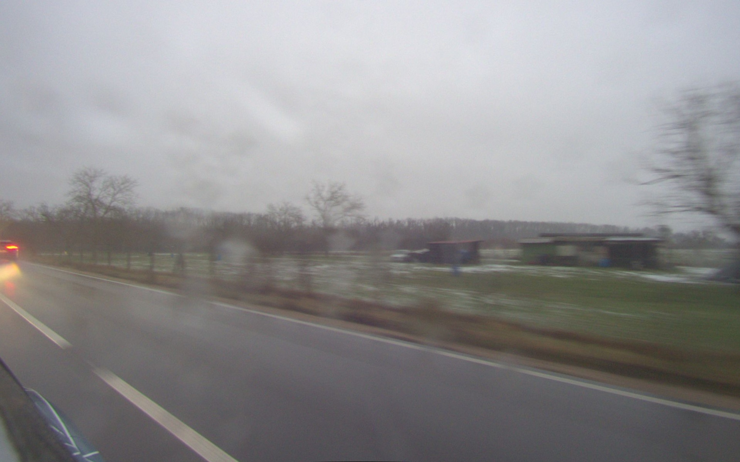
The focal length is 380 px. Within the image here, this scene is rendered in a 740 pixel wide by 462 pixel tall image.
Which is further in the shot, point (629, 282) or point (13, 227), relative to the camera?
point (13, 227)

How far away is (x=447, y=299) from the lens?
15.5 m

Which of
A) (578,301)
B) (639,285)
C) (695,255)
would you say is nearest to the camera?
(578,301)

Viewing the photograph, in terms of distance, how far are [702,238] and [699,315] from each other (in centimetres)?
869

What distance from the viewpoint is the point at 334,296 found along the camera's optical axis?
1658cm

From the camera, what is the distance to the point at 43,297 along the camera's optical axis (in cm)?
1034

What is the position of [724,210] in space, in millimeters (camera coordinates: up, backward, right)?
(846, -17671, 16528)

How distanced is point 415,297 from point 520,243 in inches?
963

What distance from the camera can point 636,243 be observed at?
3115cm

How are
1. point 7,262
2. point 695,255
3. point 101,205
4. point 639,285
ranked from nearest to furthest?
point 639,285 → point 7,262 → point 695,255 → point 101,205

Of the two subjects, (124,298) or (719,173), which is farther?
(719,173)

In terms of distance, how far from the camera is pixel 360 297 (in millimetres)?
16463

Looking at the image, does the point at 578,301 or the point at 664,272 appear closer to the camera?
the point at 578,301

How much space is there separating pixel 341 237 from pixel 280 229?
1759 centimetres

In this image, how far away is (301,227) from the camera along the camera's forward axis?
67910 mm

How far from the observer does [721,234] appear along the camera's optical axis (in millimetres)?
18692

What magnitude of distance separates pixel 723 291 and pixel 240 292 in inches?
905

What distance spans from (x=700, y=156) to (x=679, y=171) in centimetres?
100

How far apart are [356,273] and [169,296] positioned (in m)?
20.2

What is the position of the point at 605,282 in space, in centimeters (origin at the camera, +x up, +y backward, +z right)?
(-308, -2292, 1439)

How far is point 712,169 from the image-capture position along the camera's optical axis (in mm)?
17422

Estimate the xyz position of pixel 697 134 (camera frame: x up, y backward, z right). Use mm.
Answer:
(4422, -18369, 15899)

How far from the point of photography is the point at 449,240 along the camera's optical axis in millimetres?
43233
